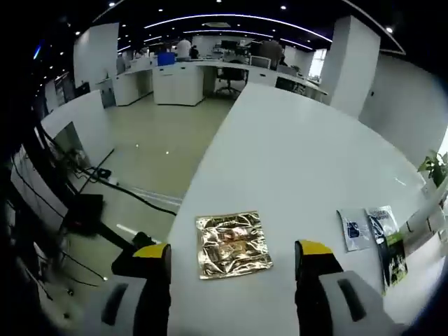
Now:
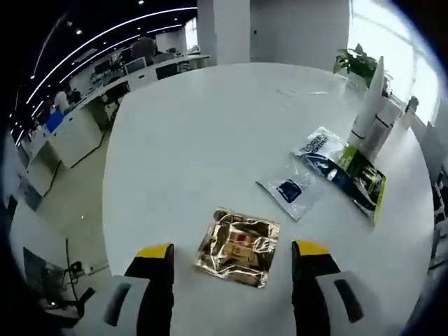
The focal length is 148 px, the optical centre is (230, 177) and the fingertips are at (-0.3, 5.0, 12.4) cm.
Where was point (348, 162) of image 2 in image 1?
[392, 241]
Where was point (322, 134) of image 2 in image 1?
[386, 211]
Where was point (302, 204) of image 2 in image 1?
[356, 244]
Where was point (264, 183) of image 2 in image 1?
[342, 214]
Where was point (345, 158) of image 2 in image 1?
[392, 237]
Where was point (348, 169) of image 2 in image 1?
[390, 246]
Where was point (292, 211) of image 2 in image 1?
[349, 244]
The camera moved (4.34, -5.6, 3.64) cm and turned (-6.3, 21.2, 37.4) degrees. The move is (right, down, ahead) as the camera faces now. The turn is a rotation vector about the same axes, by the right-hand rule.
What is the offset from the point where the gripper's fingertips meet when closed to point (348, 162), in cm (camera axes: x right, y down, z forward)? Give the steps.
Match in image 1: (392, 241)
Lens distortion: too large to triangulate
Estimated depth ≈ 16.8 cm
Right of the camera ≈ 17.5 cm
Down from the camera ≈ -2.2 cm
From the fingertips = (right, down, depth) − fingertips = (17.5, -2.2, 16.8) − (-0.3, 5.0, 12.4) = (17.8, -7.2, 4.4) cm
Is that point where the fingertips would close? no
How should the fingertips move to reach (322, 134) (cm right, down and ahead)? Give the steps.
Match in image 1: (386, 211)
Lens distortion: too large to triangulate
Estimated depth ≈ 21.5 cm
Right of the camera ≈ 16.0 cm
Down from the camera ≈ -7.5 cm
From the fingertips = (right, down, depth) − fingertips = (16.0, -7.5, 21.5) − (-0.3, 5.0, 12.4) = (16.3, -12.5, 9.1) cm
Is that point where the fingertips would close? no
